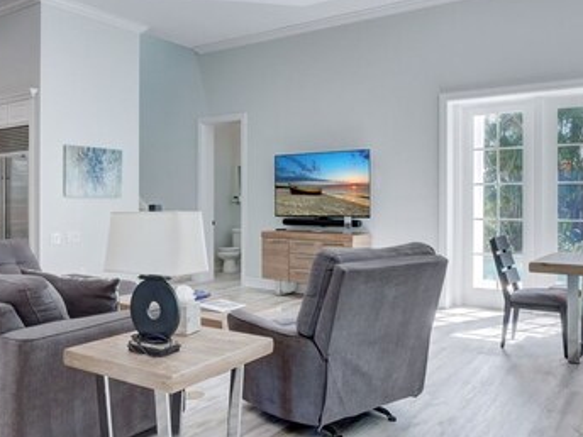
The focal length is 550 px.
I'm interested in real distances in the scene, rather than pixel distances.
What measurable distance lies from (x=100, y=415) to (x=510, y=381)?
2609 mm

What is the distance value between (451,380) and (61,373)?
2.48 metres

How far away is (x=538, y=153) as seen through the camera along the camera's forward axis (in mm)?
5501

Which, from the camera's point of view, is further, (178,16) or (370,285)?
(178,16)

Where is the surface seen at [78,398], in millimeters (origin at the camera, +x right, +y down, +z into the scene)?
(-897, 761, 2368)

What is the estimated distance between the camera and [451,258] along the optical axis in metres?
5.97

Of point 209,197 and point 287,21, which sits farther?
point 209,197

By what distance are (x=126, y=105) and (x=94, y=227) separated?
1.50 metres

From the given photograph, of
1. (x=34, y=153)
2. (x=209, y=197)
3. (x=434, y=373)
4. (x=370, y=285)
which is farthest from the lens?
(x=209, y=197)

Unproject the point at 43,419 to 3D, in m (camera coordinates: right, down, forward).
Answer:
(-0.99, 0.80, 2.25)

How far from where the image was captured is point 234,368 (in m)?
2.26

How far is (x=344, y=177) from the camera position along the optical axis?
6412mm

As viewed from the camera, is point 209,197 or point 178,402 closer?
point 178,402

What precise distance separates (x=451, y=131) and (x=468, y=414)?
346 centimetres

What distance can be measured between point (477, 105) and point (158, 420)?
4902 millimetres

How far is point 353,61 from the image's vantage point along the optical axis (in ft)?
21.0

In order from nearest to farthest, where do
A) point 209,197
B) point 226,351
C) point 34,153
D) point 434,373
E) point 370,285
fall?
point 226,351 < point 370,285 < point 434,373 < point 34,153 < point 209,197

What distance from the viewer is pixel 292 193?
6830 mm

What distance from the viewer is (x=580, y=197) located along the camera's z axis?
5.30m

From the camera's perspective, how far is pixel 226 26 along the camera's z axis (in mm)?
6747

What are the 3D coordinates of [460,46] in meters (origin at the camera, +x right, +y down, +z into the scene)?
(1.77, -1.81, 5.69)

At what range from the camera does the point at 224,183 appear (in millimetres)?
8958

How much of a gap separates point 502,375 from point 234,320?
197 cm
